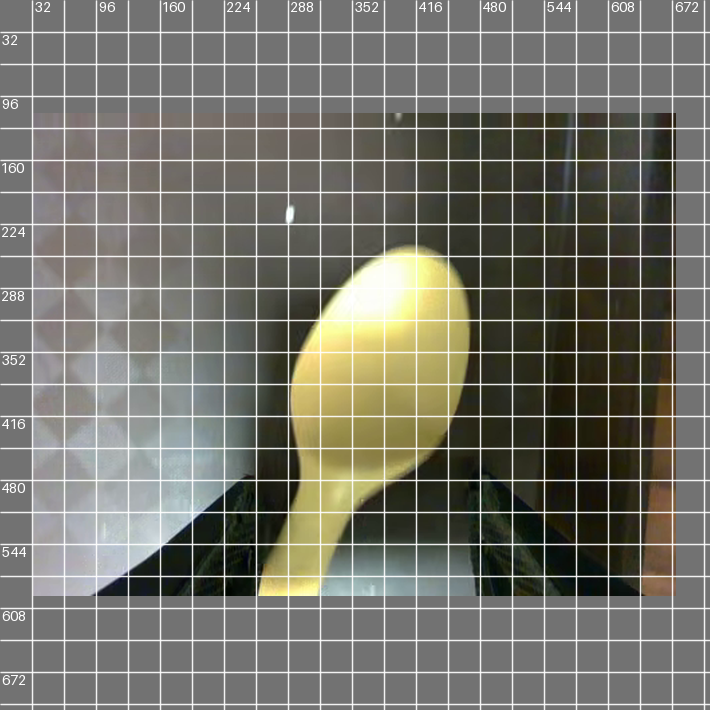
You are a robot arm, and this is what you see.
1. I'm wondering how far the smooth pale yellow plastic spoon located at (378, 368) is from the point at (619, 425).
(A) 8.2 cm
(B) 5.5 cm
(B)
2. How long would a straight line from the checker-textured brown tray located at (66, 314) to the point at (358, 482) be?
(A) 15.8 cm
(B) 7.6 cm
(B)
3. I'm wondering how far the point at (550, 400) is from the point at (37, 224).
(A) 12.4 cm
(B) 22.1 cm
(A)
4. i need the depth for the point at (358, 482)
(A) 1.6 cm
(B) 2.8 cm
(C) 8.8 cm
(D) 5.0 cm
(C)
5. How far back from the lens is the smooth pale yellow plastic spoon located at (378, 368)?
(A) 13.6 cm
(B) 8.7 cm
(B)
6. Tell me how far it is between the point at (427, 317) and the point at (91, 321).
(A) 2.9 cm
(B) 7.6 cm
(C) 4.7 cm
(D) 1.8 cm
(B)
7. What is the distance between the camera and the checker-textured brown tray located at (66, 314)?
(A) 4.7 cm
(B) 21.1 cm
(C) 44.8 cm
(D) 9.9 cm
(D)
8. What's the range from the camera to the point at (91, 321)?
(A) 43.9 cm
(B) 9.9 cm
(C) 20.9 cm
(B)
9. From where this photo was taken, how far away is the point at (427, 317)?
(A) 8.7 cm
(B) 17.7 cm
(A)
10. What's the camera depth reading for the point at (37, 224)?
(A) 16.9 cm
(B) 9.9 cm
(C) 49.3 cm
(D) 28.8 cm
(B)
